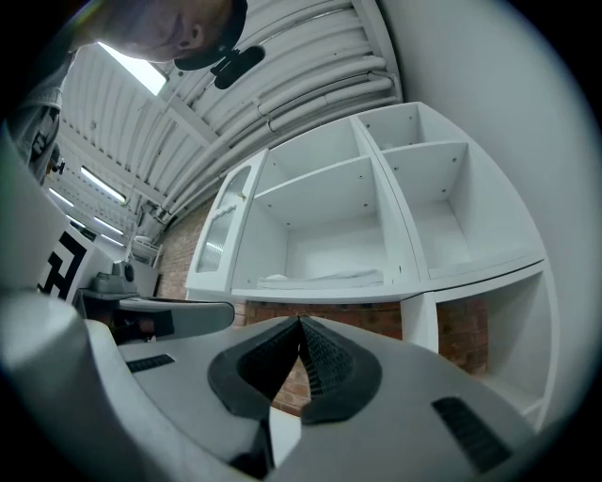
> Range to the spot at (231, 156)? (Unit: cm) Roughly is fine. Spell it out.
One hundred seventeen centimetres.
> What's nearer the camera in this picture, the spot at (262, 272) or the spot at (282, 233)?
The spot at (262, 272).
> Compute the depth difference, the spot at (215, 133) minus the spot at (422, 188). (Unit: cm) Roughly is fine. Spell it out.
Eighty-eight centimetres.
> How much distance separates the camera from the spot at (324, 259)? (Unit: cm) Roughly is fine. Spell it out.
Fifty-two centimetres.
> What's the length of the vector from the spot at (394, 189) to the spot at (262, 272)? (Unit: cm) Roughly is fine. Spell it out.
Forty-three centimetres.
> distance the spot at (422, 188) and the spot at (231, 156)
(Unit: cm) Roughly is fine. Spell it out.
One hundred fifty centimetres.
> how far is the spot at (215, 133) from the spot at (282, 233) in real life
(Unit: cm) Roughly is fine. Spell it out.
One hundred sixty-six centimetres.
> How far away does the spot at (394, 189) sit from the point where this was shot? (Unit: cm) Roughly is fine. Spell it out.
Twenty-four centimetres.
